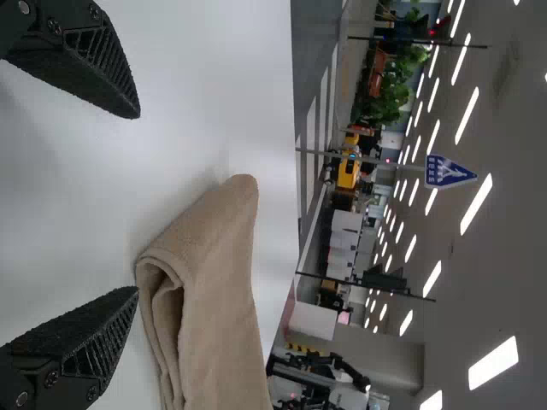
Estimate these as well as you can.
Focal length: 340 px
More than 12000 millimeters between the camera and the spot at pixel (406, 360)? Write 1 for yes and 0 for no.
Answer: 0
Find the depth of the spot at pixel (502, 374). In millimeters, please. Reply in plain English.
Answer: The range from the camera to the spot at pixel (502, 374) is 3526 millimeters.
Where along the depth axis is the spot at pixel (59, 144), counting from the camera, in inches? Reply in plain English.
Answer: The camera sees the spot at pixel (59, 144) at a depth of 7.3 inches.
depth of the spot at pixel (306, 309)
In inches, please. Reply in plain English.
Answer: The distance from the camera to the spot at pixel (306, 309) is 269.3 inches.
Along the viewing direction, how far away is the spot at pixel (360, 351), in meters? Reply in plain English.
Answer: In camera coordinates, the spot at pixel (360, 351) has a depth of 6.477 meters.
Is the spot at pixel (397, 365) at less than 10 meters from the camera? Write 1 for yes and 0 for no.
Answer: 1
